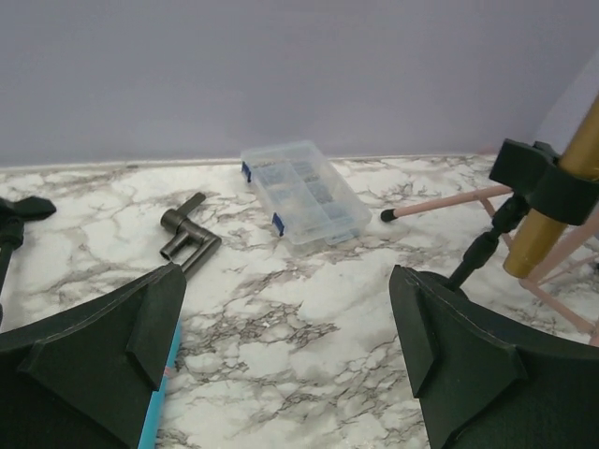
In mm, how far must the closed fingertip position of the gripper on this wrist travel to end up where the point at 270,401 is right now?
289

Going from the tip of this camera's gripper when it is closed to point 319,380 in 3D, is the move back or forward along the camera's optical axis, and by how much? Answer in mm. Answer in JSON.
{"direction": "forward", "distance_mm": 262}

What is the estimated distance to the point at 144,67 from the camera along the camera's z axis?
0.50m

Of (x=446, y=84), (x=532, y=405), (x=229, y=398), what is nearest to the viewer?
(x=532, y=405)

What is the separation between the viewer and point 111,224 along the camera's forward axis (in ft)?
1.65

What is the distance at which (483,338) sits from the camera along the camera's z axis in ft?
0.26

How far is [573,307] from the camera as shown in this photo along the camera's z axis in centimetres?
55.2

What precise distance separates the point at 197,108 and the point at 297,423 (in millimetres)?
457

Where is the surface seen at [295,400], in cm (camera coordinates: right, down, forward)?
(-0.8, 18.4, 39.1)

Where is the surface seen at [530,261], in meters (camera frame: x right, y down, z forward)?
(0.212, 0.030, 0.339)

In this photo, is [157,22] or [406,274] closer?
[406,274]

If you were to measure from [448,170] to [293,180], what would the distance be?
1.164 feet

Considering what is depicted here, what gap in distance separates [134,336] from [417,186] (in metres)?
0.64

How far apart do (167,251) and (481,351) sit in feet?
1.46

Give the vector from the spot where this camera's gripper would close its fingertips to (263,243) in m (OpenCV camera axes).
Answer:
(-0.049, 0.002, 0.378)

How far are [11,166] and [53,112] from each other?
0.376 feet

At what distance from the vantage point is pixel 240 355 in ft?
1.35

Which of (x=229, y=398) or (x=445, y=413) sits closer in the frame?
(x=445, y=413)

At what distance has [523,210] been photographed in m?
0.35

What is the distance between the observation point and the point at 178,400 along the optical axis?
37.0cm

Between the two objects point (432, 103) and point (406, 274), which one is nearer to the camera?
point (406, 274)

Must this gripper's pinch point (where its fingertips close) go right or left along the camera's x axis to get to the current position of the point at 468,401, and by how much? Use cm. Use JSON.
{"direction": "right", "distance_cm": 4.6}

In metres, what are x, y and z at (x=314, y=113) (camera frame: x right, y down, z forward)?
(0.019, -0.198, 0.627)

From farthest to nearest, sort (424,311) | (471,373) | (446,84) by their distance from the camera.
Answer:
(446,84) > (424,311) > (471,373)

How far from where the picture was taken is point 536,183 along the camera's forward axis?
1.042 feet

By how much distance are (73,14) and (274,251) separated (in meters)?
0.38

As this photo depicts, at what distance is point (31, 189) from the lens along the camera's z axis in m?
0.52
